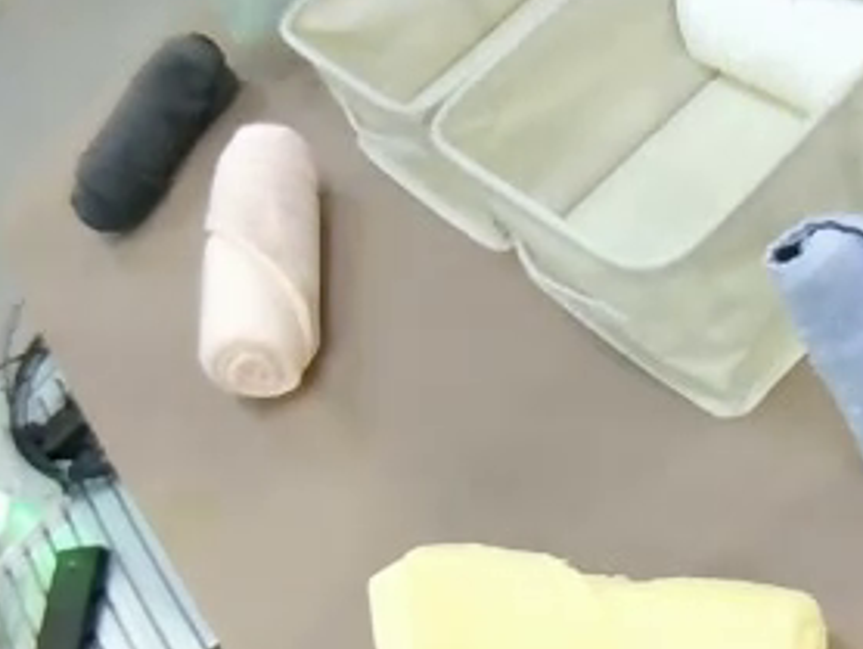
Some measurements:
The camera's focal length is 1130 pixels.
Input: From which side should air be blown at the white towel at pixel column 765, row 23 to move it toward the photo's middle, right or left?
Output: right
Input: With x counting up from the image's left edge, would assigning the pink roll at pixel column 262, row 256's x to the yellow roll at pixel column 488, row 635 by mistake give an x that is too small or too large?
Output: too small
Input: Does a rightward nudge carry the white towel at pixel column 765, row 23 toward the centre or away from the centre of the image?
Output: away from the centre
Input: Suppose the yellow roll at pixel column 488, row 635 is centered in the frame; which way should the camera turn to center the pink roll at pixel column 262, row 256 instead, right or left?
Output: left
